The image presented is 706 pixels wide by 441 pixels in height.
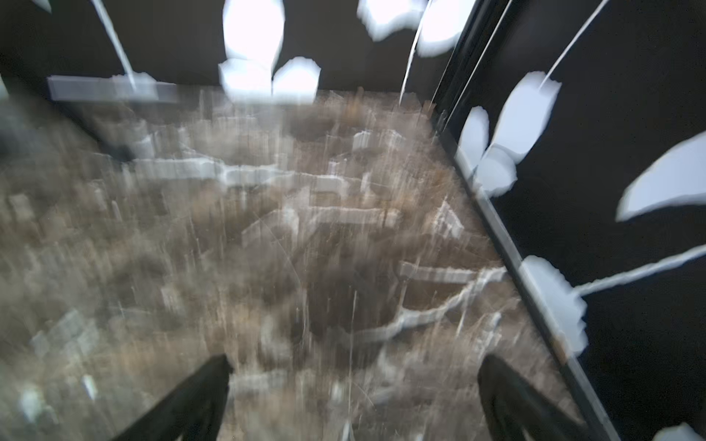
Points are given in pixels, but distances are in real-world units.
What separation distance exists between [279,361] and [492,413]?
0.511ft

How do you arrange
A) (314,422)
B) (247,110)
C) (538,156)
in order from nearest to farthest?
(314,422) < (538,156) < (247,110)

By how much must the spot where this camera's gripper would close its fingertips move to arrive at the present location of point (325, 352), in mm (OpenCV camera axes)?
(-20, 45, 106)

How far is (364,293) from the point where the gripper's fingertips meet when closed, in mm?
137

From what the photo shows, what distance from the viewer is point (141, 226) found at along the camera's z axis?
0.228 meters

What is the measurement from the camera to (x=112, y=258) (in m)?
0.210

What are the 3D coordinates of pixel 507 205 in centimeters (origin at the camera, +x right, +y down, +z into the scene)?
(21.4, -2.7, 33.4)

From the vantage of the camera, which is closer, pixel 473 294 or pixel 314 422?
pixel 314 422

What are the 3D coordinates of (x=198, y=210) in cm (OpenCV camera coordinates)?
(-15.1, -1.5, 24.7)

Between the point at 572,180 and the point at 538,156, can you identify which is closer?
the point at 572,180

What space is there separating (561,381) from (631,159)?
0.637 feet

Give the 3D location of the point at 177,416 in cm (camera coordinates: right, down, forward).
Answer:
(-4.6, 4.7, 6.6)

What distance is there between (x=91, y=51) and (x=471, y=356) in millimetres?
532

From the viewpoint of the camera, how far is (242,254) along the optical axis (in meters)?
0.231

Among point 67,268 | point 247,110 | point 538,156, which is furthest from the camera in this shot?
point 247,110

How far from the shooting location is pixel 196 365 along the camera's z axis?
0.182 meters

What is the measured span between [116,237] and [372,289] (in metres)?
0.235

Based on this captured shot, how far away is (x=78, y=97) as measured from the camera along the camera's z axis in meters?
0.296

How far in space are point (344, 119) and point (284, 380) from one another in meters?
0.308

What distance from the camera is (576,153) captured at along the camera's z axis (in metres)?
0.257

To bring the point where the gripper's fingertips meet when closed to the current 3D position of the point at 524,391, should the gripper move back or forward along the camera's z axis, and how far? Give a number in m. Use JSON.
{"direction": "back", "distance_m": 0.020}

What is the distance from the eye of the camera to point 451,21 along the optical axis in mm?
352

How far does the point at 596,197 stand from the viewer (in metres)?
0.241

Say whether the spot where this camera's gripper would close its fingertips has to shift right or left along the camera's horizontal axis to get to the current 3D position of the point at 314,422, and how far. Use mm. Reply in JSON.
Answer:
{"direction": "left", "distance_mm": 26}

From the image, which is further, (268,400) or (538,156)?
(538,156)

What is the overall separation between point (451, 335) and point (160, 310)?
247mm

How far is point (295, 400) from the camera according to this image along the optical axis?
182mm
